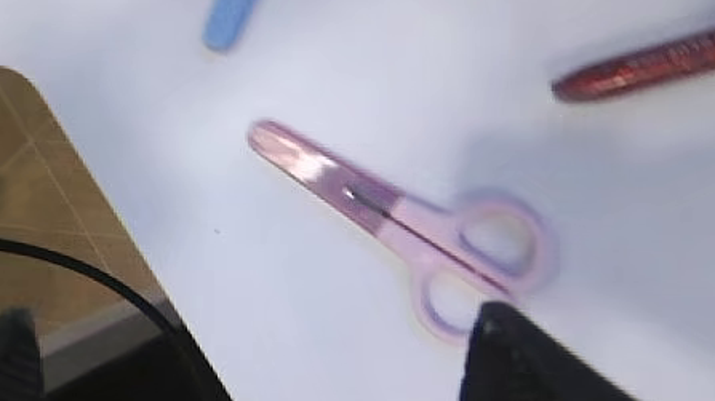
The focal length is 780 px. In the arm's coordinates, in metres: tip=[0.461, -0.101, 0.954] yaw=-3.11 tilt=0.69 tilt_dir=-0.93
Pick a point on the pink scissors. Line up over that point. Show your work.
Pink scissors: pixel (413, 229)
Spot straight below the gripper: (445, 287)
Offset right in the image ≈ -0.010 m
Offset up in the image ≈ 0.020 m
Image right, in the arm's axes = (cos(yaw), sin(yaw)) = (cos(-3.11), sin(-3.11)) = (-1.000, -0.032)
Image up, in the arm's axes = (-sin(yaw), cos(yaw)) = (0.032, -1.000)
Move = offset right × image right + offset up × image up = -0.010 × (-1.000, -0.032) + 0.020 × (0.032, -1.000) = (0.011, -0.020) m
Target = tip + move = (0.461, -0.101) + (0.011, -0.020) = (0.472, -0.121) m
Length of the move = √(0.011² + (-0.020)²) = 0.023 m
Lined up to begin with (within 0.02 m)? 0.023 ≥ 0.02, so no
